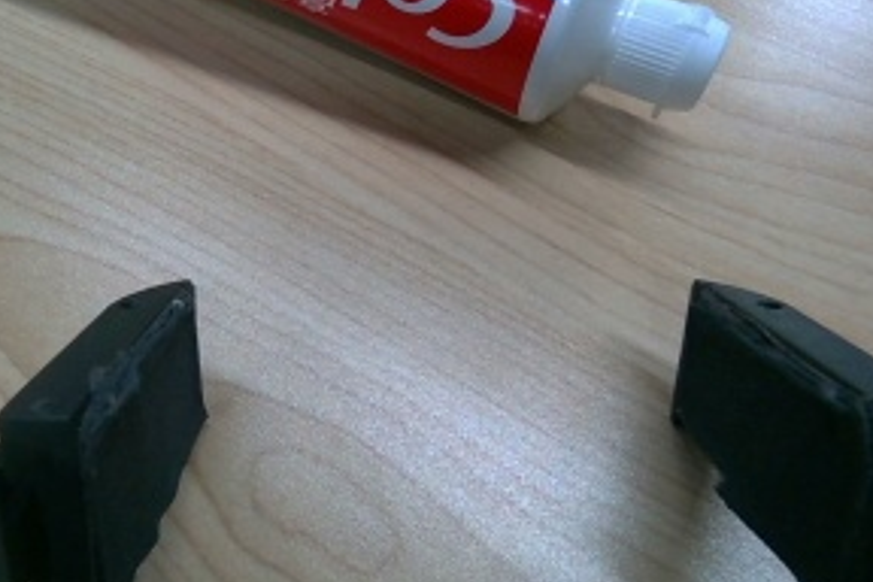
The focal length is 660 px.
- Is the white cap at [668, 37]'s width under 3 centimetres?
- Yes.
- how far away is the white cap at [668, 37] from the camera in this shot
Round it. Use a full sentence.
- From the lens, the white cap at [668, 37] is about 11 centimetres away.
